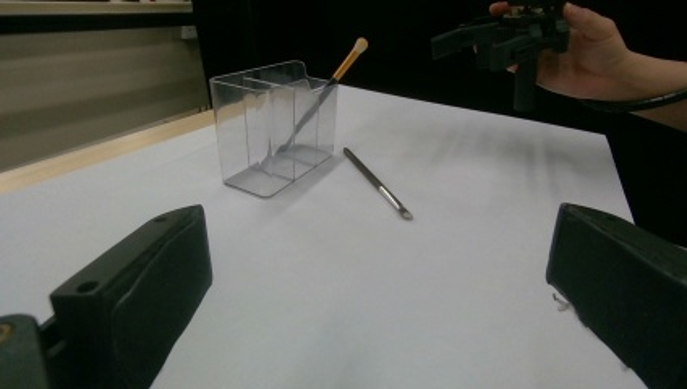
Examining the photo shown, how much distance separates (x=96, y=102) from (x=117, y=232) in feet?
4.738

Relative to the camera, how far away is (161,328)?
0.219ft

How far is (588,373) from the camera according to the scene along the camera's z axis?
0.635 ft

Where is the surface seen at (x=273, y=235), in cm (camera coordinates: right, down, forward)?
(-5.7, 3.3, 28.1)

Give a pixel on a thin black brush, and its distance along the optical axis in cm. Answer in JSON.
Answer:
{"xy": [378, 183], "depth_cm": 35.7}

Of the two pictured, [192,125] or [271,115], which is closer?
[271,115]

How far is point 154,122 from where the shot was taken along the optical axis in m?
1.642

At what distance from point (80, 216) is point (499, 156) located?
0.454 meters

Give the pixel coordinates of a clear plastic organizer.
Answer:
[271, 130]

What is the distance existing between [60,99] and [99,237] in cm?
139.2

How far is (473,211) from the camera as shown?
1.093 ft

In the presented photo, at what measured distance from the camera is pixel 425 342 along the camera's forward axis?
204 mm

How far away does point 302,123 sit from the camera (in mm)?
337

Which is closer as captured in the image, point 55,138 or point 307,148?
point 307,148

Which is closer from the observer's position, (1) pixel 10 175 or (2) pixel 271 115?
(2) pixel 271 115

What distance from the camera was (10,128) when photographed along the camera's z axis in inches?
46.65

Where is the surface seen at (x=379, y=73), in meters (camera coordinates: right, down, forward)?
(0.103, -0.347, 1.006)

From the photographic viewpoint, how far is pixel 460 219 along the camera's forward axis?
0.319 meters

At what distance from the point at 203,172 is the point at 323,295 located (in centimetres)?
20.8
